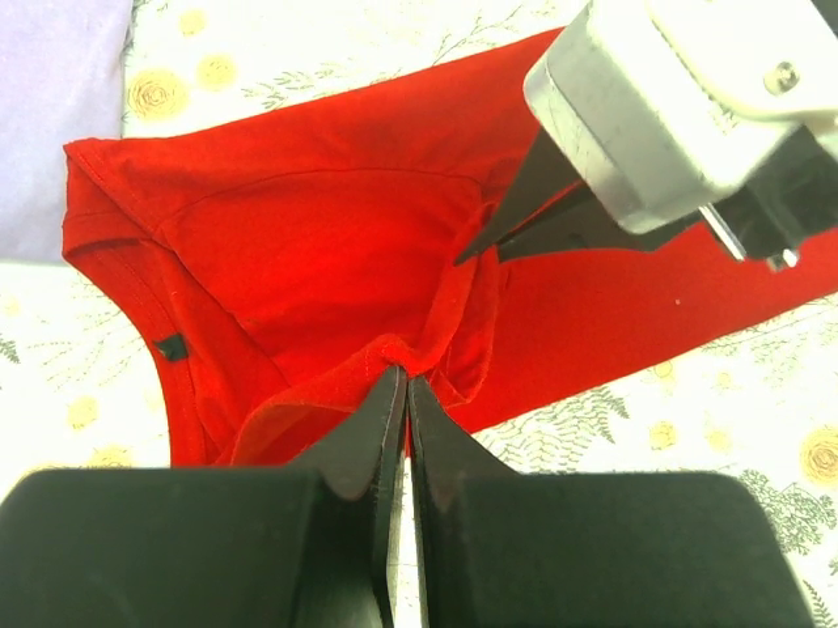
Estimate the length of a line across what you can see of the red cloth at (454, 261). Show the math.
Physical size ~ 23.5 cm
Endpoints: (411, 75), (492, 424)
Size in the image = sqrt((492 - 411)**2 + (424 - 75)**2) = 358 px
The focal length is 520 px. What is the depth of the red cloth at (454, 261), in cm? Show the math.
Distance from the camera = focal length * physical size / size in the image = 520 * 23.5 / 358 = 34.1 cm
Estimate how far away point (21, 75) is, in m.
0.311
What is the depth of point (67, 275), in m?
0.322
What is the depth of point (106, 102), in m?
0.311
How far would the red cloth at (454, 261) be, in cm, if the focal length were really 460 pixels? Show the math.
Distance from the camera = focal length * physical size / size in the image = 460 * 23.5 / 358 = 30.2 cm
